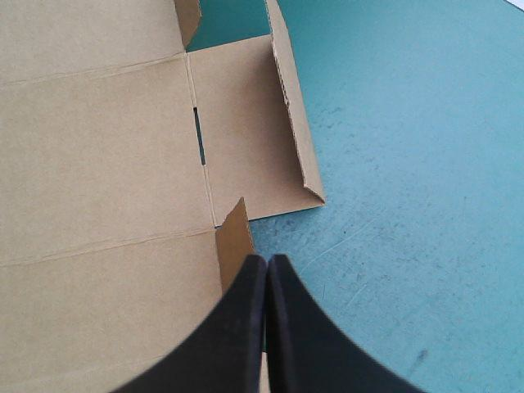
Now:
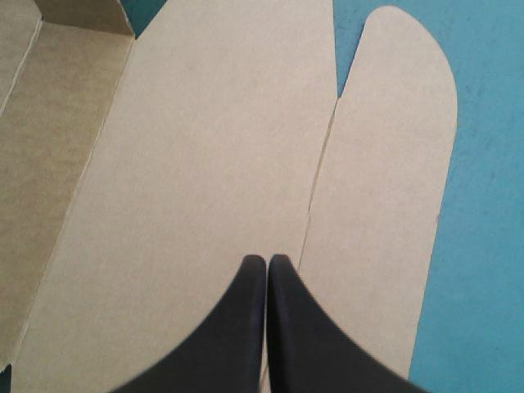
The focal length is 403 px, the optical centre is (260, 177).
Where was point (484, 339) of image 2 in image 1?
out of view
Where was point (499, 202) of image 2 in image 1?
out of view
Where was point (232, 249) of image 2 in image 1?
out of view
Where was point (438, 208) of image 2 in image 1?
out of view
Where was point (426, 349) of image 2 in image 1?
out of view
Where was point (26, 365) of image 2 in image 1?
out of view
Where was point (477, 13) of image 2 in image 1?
out of view
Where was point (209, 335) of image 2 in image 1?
on the gripper
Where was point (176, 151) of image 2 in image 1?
hidden
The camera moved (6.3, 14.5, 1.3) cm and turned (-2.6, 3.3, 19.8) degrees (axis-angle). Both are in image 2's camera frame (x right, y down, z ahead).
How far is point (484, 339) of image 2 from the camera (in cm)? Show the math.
In image 1: out of view, so can't triangulate
Estimated depth ≈ 30.6 cm
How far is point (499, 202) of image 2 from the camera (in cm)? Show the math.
In image 1: out of view, so can't triangulate
Estimated depth ≈ 32.8 cm
